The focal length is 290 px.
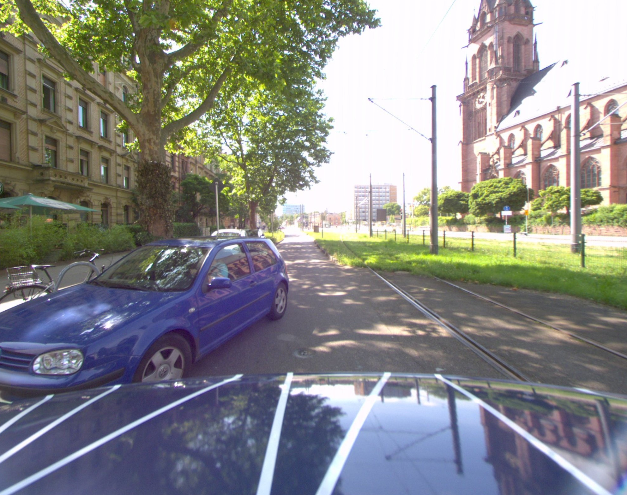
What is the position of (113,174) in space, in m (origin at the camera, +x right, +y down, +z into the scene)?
(-17.34, -6.25, 23.09)

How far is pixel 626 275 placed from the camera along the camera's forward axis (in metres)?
8.40

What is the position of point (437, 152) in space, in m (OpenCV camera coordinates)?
(5.29, -4.13, 12.73)

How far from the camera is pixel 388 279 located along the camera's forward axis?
349 inches

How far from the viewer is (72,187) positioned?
55.7 feet

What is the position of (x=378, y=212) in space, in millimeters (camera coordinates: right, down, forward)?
(15824, -8798, 73423)

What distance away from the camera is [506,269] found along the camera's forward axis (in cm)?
960

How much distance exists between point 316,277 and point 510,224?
4231 cm

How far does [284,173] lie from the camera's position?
26.7 metres

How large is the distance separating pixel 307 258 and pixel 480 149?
227 ft

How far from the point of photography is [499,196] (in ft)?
136

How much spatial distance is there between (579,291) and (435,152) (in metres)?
7.84

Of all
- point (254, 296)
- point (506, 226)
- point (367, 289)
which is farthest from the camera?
point (506, 226)

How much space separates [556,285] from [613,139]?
167ft

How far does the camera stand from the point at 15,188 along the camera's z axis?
47.4 feet

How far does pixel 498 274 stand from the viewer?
8833 millimetres

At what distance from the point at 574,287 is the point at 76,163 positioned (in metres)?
26.5

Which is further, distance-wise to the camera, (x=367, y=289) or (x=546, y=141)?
(x=546, y=141)

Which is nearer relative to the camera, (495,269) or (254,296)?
(254,296)

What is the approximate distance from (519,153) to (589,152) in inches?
580

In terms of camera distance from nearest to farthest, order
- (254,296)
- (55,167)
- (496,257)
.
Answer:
(254,296)
(496,257)
(55,167)

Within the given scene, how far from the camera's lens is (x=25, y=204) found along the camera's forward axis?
1101 cm

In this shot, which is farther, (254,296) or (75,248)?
(75,248)
